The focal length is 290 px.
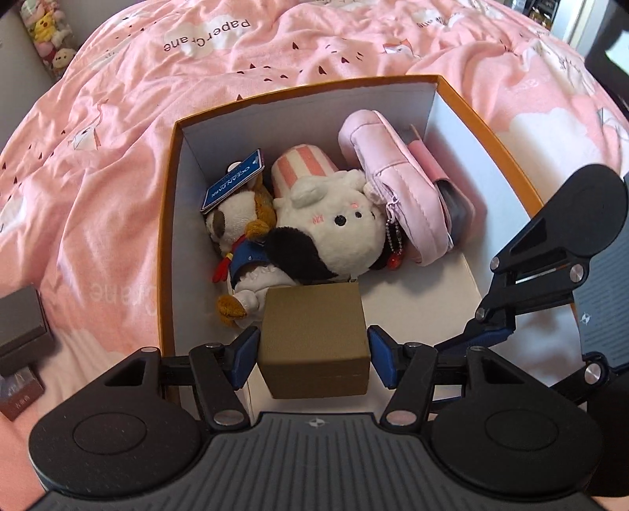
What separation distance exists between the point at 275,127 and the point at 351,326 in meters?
0.16

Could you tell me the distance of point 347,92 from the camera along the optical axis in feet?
0.65

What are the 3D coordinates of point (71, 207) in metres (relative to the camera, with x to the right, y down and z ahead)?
(-0.270, -0.062, 0.238)

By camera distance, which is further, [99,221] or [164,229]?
[99,221]

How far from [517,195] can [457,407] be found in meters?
0.16

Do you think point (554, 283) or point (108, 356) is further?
point (108, 356)

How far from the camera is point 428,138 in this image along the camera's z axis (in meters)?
0.24

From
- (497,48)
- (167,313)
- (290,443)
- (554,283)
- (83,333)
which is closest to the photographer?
(290,443)

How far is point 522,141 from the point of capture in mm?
197

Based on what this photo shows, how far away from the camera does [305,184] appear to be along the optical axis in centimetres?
20.3

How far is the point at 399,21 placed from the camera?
0.44 m

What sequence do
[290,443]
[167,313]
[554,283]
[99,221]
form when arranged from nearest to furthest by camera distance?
[290,443] < [554,283] < [167,313] < [99,221]

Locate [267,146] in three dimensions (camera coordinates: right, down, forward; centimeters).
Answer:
(-4.0, -9.7, 22.8)

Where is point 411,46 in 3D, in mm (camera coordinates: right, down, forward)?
(165, -374, 384)

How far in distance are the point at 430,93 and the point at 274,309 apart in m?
0.22

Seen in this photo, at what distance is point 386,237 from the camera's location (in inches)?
8.70

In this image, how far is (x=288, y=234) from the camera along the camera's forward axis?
193 mm

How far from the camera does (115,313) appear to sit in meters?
0.22

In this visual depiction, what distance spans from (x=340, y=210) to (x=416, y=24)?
1.841 feet

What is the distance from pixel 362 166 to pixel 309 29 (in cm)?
39.8

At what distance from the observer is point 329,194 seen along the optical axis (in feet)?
0.66

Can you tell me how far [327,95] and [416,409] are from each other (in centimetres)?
21.3
